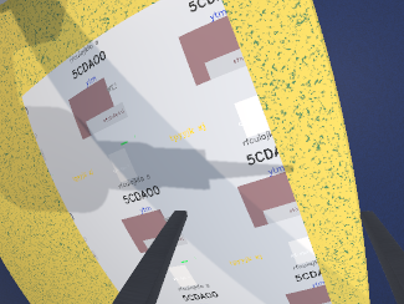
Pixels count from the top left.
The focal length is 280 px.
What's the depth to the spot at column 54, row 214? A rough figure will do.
26 centimetres
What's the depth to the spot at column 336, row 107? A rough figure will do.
16 centimetres
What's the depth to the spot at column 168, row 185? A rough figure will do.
21 centimetres
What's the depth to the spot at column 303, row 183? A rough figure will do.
18 centimetres
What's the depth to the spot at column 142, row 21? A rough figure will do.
18 centimetres
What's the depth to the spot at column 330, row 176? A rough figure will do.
17 centimetres
